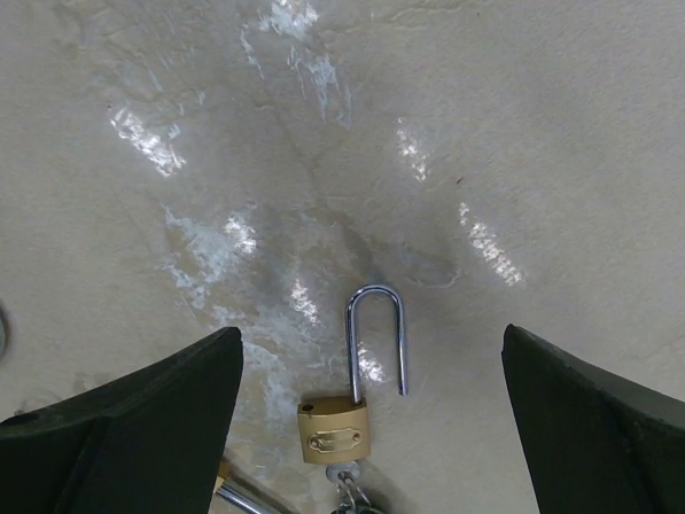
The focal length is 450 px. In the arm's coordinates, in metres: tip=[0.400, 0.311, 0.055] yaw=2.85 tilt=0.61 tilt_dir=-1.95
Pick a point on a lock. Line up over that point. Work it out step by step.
Lock: at (333, 423)
Spot straight below the gripper: (367, 300)
Error right in the picture ≈ -0.015 m
Error up in the picture ≈ -0.052 m
Picture right, in the arm's axes = (cos(yaw), sin(yaw)) = (cos(2.85), sin(2.85)) = (-0.958, 0.287)
Picture up, in the arm's axes = (-sin(yaw), cos(yaw)) = (-0.287, -0.958)
Move = error right · picture right + error up · picture up = -0.015 · (-0.958, 0.287) + (-0.052) · (-0.287, -0.958) = (0.029, 0.046) m
Target = tip + move = (0.400, 0.311) + (0.029, 0.046) = (0.429, 0.357) m
Length of the move = √(0.029² + 0.046²) = 0.054 m
Lined up already (within 0.02 m)? 0.054 ≥ 0.02, so no
